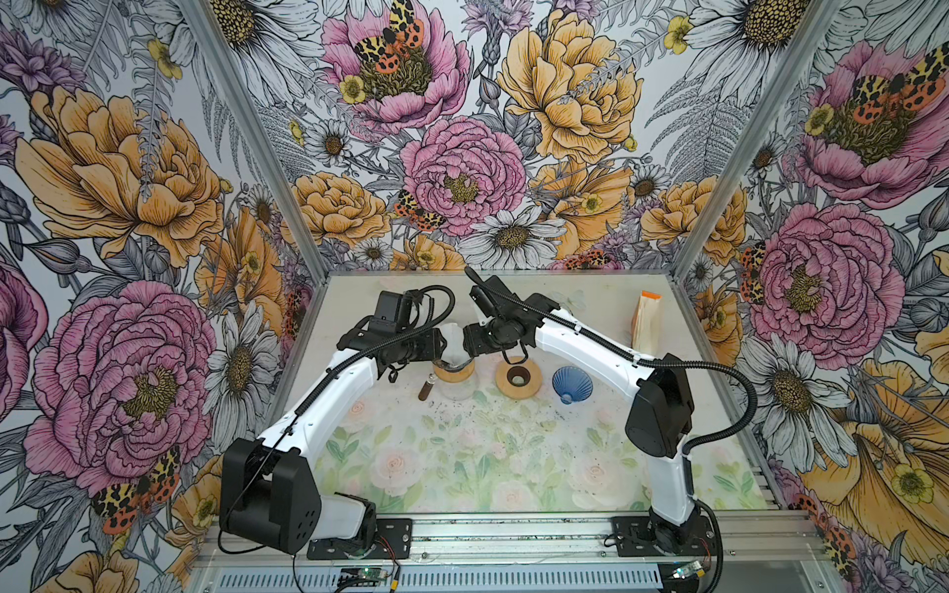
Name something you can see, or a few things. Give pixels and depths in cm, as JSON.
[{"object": "blue glass dripper cone", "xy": [570, 390], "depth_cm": 95.0}, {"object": "aluminium front rail frame", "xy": [804, 546], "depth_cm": 75.1}, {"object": "coffee filter pack orange top", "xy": [644, 328], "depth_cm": 100.3}, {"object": "clear glass carafe brown handle", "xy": [452, 386], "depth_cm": 96.6}]
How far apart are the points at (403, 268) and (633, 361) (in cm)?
91.8
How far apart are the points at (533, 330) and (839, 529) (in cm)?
72.4
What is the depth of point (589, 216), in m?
1.112
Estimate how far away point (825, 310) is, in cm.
74.7
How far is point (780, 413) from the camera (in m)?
0.862
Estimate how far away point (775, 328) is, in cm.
87.0
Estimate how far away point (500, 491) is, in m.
0.813
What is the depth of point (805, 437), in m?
0.792
